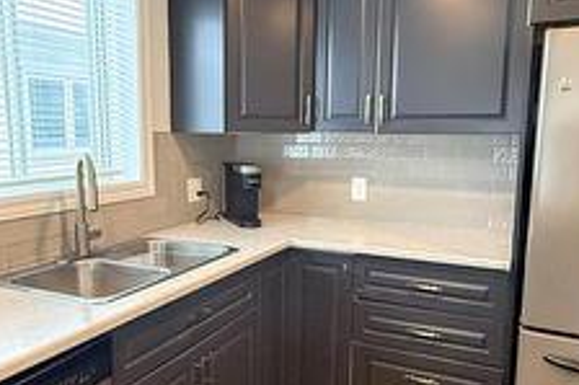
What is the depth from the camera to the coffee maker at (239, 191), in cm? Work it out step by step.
Opposite edges: (242, 162), (241, 227)
True size across the view ≈ 34.1 cm
Apparent size = sqrt((242 - 241)^2 + (227 - 162)^2) = 65 px
Focal length ≈ 540 px
Depth = focal length * true size / apparent size = 540 * 34.1 / 65 = 283.3 cm
